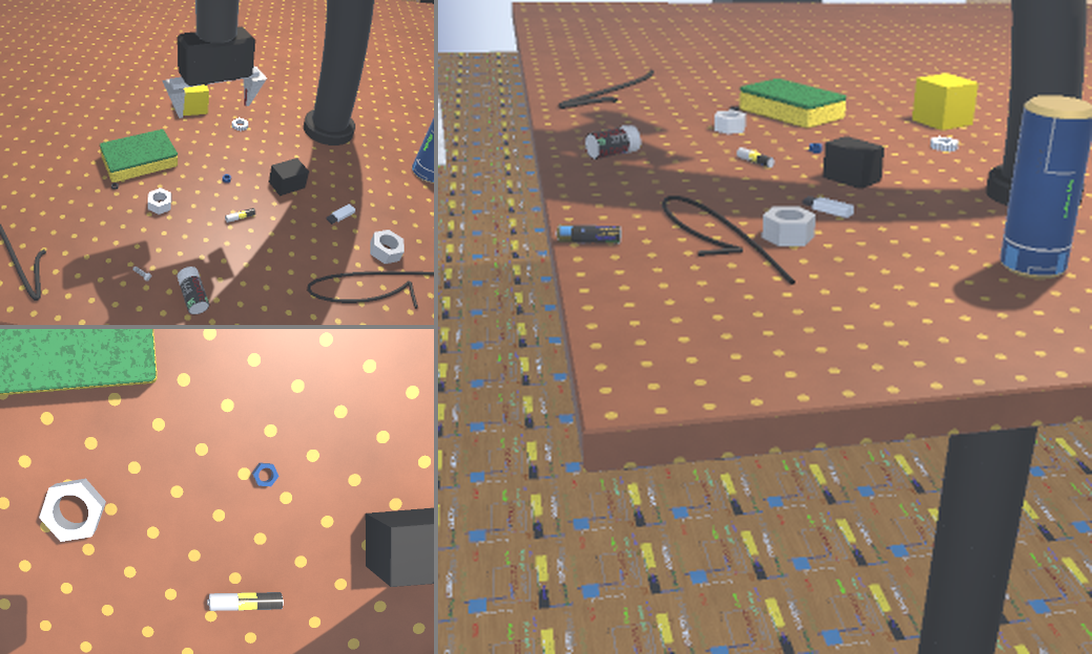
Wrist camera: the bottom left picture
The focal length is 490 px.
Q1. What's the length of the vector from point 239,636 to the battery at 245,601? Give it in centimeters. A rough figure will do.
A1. 3cm.

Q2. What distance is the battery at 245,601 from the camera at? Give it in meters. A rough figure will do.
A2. 0.30m.

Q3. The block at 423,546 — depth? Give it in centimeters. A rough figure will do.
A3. 27cm.

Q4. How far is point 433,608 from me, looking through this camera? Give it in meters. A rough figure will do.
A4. 0.32m.

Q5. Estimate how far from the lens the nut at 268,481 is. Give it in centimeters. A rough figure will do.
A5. 29cm.

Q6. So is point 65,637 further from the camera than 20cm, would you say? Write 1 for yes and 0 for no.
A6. 1

